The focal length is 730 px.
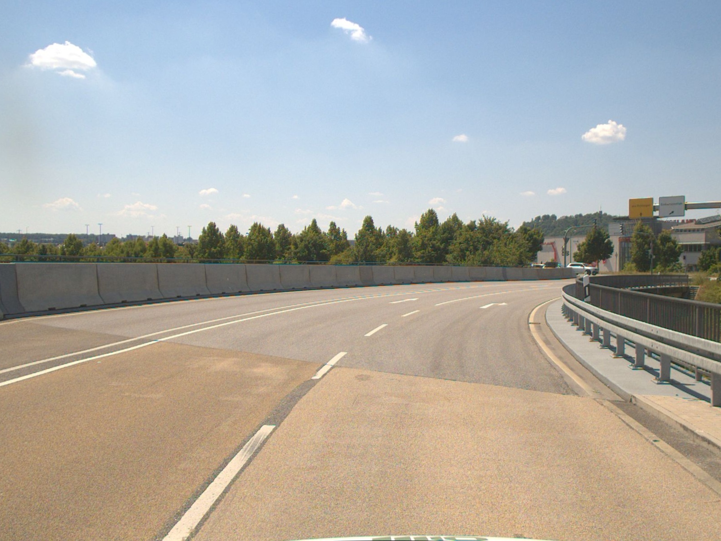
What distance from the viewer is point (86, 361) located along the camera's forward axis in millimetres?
10873

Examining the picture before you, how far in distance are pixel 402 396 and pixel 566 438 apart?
2.43 meters

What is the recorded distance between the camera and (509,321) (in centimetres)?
2123

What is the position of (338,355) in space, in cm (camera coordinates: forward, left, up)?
(1233, 37, -138)

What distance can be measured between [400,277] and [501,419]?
4275 centimetres

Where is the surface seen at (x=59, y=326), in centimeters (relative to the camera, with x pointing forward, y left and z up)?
(1566, 634, -112)

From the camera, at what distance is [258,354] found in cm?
1226

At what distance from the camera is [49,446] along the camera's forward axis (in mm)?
6085

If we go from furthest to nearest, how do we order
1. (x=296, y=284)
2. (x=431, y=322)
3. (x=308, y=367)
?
(x=296, y=284) → (x=431, y=322) → (x=308, y=367)

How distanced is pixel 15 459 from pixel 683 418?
240 inches

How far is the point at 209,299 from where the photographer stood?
87.0ft

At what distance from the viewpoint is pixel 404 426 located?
716cm

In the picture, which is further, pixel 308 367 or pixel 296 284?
pixel 296 284

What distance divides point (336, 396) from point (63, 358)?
487 cm

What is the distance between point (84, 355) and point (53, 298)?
7.89 metres

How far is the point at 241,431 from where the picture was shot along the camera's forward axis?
6.81 meters

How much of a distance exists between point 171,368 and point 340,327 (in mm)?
7426

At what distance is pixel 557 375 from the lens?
10651mm

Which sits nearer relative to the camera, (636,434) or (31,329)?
(636,434)

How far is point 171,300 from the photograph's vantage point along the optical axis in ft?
80.9

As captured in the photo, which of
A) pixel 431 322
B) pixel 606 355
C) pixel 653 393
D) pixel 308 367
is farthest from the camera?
pixel 431 322

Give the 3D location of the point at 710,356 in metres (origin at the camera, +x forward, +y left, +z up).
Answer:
(7.79, -3.81, -0.90)
